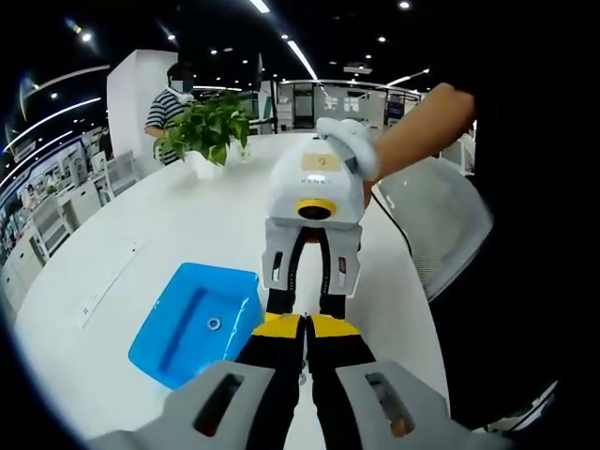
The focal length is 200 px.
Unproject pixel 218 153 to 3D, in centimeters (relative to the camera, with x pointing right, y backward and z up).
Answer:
(-29.3, -60.5, 24.9)

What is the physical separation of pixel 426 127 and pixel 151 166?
10.502 ft

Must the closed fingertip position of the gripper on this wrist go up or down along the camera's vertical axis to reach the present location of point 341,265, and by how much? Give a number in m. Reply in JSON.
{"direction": "up", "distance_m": 0.024}

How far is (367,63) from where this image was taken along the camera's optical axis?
3.70m

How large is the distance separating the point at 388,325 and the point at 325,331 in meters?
0.18

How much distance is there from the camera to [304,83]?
4.85 metres

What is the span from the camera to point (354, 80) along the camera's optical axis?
461.2 centimetres

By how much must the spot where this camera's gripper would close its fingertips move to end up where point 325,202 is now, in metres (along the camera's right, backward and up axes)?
(0.010, -0.008, 0.073)

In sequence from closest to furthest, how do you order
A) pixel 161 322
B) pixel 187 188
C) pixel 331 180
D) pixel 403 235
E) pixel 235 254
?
pixel 331 180, pixel 161 322, pixel 235 254, pixel 403 235, pixel 187 188

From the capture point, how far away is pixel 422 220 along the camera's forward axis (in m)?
0.36

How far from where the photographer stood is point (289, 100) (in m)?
5.19

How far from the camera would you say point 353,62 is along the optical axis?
3.78m

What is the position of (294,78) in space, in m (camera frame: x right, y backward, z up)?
(-0.280, -4.704, 4.388)

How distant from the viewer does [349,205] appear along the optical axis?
0.13 meters

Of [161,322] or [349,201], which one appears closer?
[349,201]

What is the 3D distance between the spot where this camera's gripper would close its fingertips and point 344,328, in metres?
0.03

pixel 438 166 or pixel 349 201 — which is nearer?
pixel 349 201

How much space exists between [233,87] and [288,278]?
586.5cm

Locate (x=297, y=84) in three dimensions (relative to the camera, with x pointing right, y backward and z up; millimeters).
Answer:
(-199, -4877, 4245)

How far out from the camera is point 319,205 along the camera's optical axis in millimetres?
124

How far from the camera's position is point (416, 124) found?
0.20 m

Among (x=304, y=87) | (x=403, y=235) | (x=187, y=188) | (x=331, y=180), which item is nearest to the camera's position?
(x=331, y=180)

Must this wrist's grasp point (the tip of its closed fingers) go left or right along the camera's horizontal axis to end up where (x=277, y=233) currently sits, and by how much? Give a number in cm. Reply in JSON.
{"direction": "left", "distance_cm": 2.8}

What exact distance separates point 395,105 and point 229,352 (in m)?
6.41

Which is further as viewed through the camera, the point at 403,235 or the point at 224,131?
the point at 224,131

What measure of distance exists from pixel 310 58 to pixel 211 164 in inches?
201.92

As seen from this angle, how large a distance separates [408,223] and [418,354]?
11.17 inches
